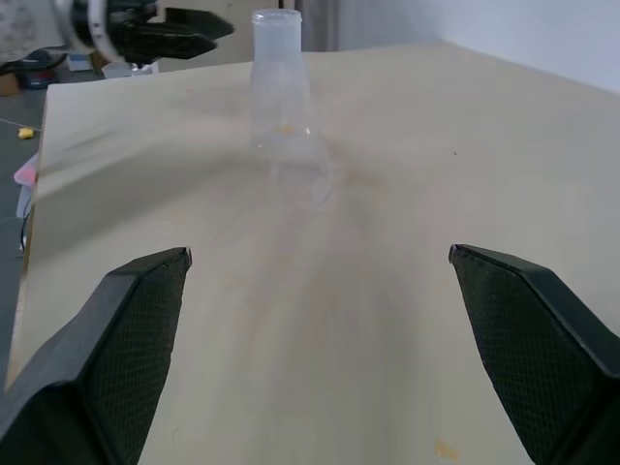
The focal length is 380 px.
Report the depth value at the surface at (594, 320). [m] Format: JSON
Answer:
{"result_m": 0.063}
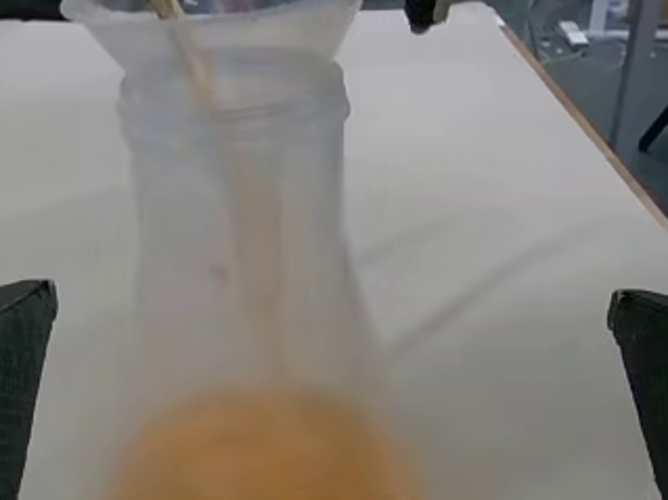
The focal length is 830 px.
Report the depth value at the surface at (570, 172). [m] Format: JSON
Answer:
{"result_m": 0.415}
